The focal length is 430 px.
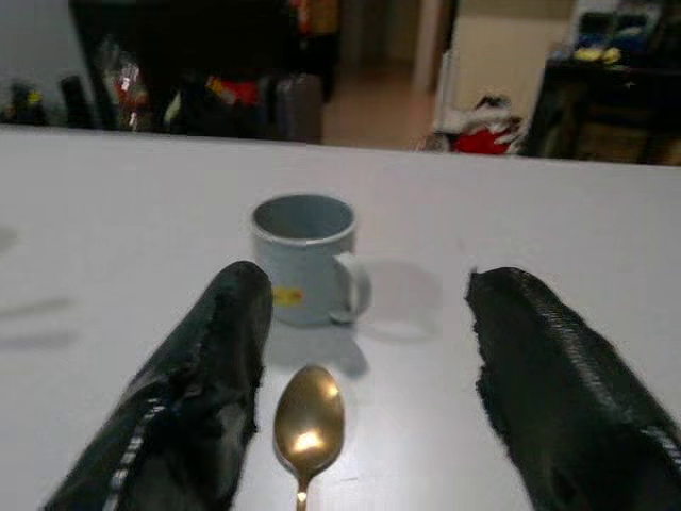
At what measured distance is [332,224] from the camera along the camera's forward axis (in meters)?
0.346

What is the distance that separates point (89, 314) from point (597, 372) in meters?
0.363

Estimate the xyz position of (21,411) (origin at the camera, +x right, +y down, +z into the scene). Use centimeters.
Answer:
(-19.4, 9.6, 26.2)

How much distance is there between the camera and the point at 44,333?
1.050ft

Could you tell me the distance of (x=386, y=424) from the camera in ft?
0.852

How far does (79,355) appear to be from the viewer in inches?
11.89

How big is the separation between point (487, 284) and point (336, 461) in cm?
18.2

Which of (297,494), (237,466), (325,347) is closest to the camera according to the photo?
(237,466)

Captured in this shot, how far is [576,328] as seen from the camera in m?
0.070

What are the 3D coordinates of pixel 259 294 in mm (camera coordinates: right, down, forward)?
(-17, 8, 87)

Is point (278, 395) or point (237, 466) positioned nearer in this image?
point (237, 466)

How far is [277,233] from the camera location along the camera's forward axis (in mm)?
347

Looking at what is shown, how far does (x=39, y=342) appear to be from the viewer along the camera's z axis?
0.313m

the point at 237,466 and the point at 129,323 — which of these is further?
the point at 129,323

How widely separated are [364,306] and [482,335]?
0.197m

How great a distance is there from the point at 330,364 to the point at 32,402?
18.7 cm

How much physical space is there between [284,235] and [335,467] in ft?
0.592

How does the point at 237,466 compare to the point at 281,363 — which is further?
the point at 281,363

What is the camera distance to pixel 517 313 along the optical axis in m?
0.079

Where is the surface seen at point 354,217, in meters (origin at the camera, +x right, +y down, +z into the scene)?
(0.010, -0.026, 0.315)

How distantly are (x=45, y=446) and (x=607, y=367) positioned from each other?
0.288 m

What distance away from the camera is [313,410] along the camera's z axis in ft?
0.812

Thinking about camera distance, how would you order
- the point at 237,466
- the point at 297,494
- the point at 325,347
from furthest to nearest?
the point at 325,347 → the point at 297,494 → the point at 237,466
